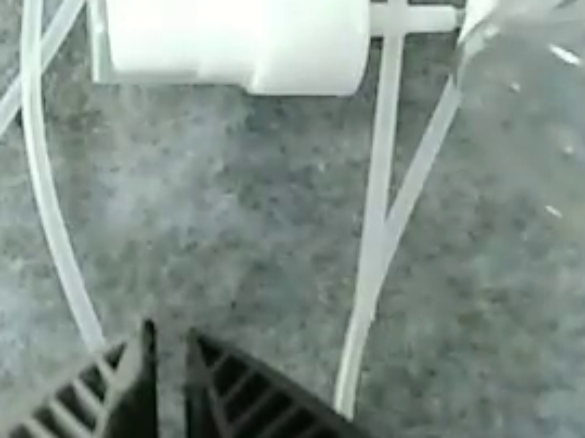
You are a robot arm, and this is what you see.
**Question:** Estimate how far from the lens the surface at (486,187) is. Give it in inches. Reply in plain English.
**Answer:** The distance from the camera to the surface at (486,187) is 5.8 inches.

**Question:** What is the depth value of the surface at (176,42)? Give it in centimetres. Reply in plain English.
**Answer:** The surface at (176,42) sits 13.5 centimetres from the camera.

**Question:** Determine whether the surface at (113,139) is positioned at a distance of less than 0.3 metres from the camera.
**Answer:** yes

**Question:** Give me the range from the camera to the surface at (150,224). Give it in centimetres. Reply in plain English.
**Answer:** From the lens, the surface at (150,224) is about 14.5 centimetres away.

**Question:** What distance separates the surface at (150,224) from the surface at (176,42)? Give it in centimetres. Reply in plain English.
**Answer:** The surface at (176,42) lies at a distance from the surface at (150,224) of about 2.8 centimetres.

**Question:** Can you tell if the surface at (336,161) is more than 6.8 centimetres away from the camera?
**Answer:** yes

